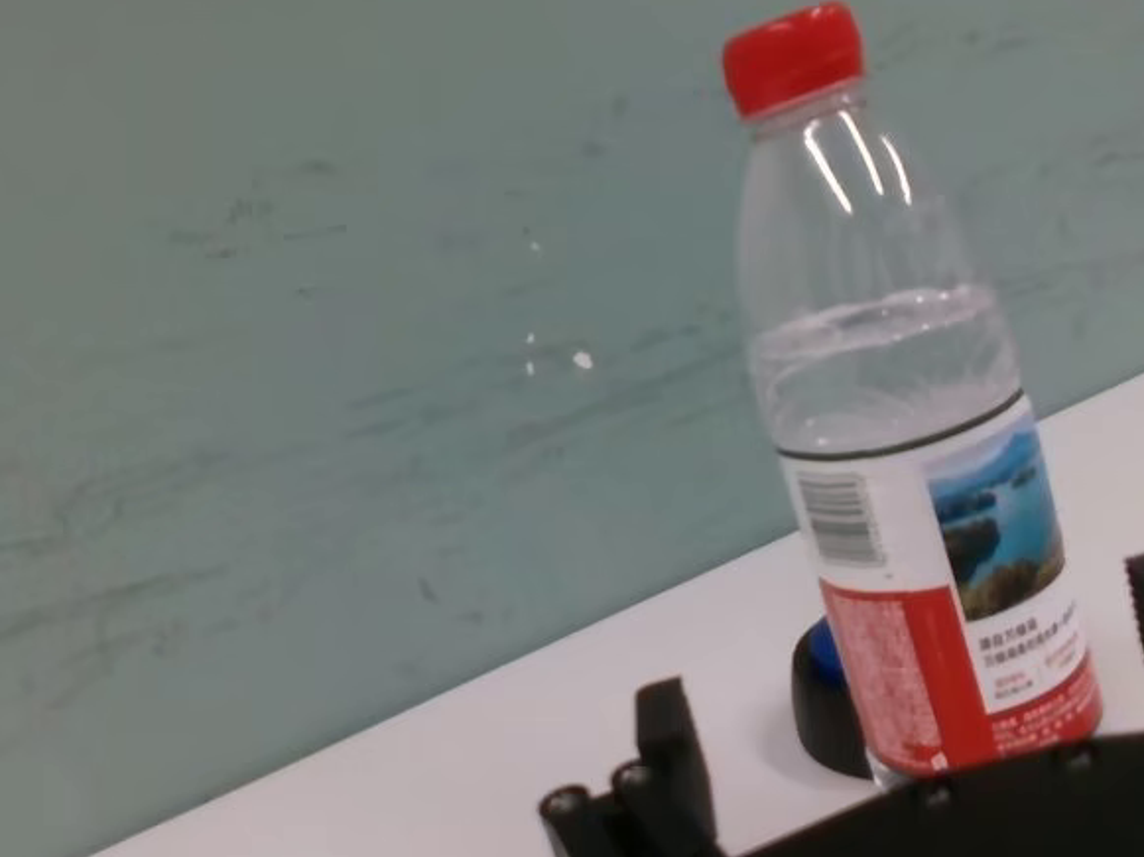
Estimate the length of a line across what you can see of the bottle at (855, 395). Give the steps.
Actual size: about 6.4 cm
Edge pixels: (763, 418), (1017, 356)
Size in pixels = sqrt((1017 - 763)^2 + (418 - 356)^2) = 261 px
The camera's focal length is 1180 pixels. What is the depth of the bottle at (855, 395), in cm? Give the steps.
Distance = focal length * actual size / size in pixels = 1180 * 6.4 / 261 = 28.9 cm
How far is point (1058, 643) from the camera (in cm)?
29.5
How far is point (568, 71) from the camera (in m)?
0.55
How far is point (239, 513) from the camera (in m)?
0.51
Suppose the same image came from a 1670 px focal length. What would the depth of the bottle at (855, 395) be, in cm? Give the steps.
Distance = focal length * actual size / size in pixels = 1670 * 6.4 / 261 = 41.0 cm
